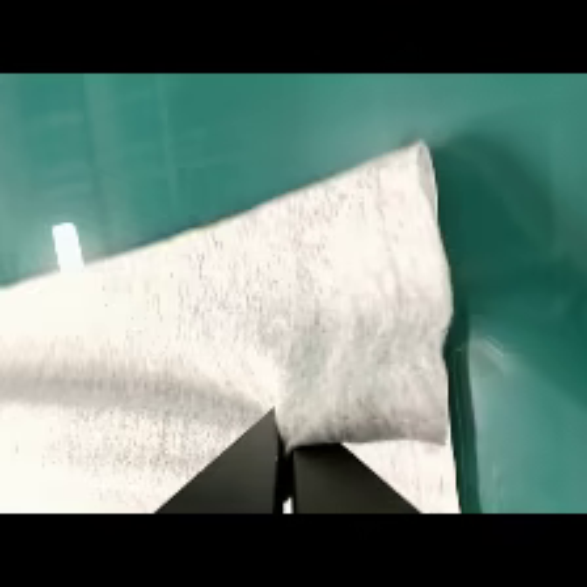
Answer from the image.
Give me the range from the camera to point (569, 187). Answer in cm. Around 20.7cm
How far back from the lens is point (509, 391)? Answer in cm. Around 23.2cm
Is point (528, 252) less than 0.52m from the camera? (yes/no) Yes
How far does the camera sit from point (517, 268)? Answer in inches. Around 8.7in
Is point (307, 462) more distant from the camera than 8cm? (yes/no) Yes
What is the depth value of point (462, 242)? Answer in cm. Around 22.8cm
